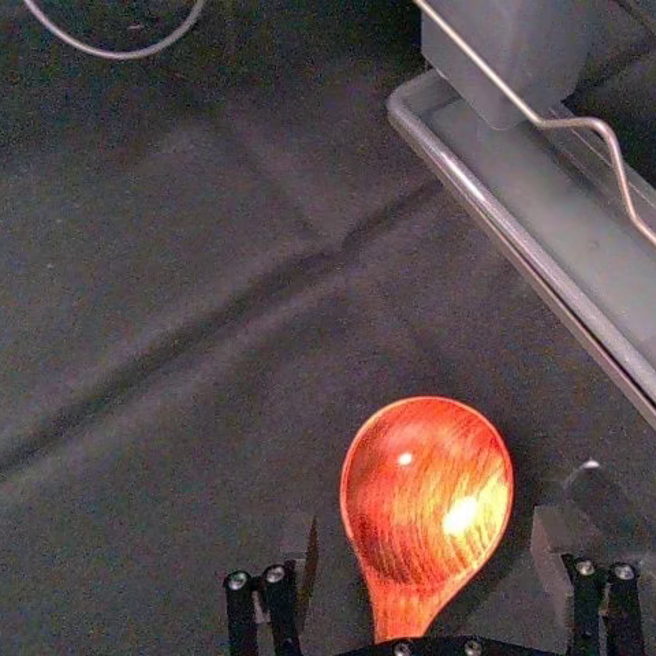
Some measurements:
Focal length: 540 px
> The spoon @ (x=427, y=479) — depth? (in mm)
about 199mm
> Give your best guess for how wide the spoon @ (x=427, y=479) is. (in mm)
about 60mm
